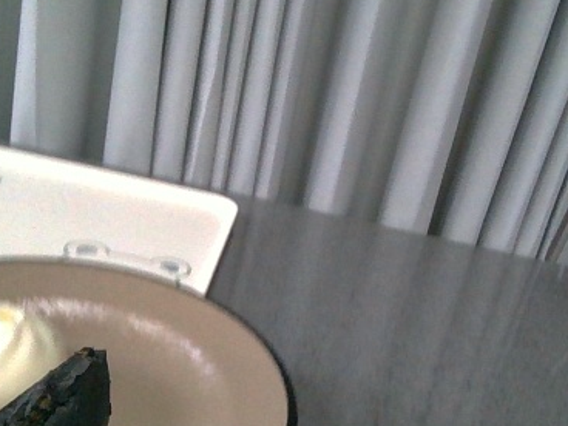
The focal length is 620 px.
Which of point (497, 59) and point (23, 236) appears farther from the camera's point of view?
point (497, 59)

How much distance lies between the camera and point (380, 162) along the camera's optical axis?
74.2cm

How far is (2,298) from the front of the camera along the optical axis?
0.333 meters

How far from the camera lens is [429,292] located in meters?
0.572

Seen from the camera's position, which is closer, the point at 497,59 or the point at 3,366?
the point at 3,366

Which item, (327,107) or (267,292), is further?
(327,107)

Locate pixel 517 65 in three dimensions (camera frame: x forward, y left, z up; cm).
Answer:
(66.6, -25.5, 16.1)

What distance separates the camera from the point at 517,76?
2.195 feet

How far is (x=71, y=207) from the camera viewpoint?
573 mm

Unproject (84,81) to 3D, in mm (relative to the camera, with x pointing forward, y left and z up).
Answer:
(717, 230, 152)

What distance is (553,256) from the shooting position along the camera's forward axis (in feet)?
2.476

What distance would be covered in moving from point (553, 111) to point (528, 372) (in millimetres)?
335

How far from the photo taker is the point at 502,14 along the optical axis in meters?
0.668

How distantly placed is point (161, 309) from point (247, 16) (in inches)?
15.98

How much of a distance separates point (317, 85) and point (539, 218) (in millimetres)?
308

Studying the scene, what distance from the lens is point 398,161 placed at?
0.729 m

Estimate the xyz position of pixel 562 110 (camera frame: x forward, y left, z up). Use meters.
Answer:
(0.675, -0.309, 0.114)

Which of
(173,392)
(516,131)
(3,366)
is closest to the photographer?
(3,366)

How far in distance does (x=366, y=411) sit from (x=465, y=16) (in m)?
0.451

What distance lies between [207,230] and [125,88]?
214 millimetres

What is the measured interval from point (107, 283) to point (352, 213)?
43.9cm

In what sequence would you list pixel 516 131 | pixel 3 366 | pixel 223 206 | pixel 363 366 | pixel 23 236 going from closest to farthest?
pixel 3 366 → pixel 363 366 → pixel 23 236 → pixel 223 206 → pixel 516 131

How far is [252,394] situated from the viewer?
0.957 ft
